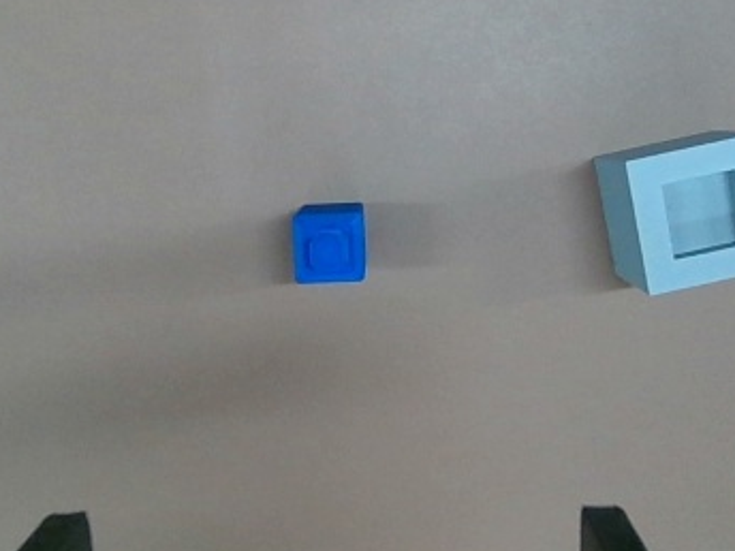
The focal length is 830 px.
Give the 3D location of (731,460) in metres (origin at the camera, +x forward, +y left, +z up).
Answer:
(0.636, -0.282, -0.143)

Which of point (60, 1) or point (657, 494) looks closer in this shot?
point (60, 1)

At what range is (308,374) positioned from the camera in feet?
2.056

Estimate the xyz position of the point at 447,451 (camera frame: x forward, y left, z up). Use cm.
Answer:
(63.7, -6.2, -13.4)

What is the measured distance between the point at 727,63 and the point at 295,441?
1.397 ft

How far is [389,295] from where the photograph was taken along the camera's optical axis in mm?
615

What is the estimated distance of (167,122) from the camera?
1.948ft

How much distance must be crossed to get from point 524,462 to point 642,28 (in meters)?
0.336

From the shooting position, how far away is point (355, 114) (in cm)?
59.1

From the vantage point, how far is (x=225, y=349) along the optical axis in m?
0.624

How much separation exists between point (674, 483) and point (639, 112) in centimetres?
28.8

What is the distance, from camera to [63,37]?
0.583 metres

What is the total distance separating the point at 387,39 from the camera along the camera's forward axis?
1.906 feet

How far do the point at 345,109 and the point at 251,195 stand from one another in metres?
0.093

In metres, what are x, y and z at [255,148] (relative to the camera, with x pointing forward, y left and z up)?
(0.596, 0.081, 0.093)

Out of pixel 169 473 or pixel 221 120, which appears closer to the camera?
pixel 221 120

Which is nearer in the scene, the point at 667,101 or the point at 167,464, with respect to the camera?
the point at 667,101

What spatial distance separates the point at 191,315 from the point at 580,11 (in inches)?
14.19

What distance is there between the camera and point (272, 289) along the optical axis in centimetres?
61.5

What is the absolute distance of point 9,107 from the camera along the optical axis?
593mm

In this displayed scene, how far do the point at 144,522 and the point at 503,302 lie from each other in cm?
32.2
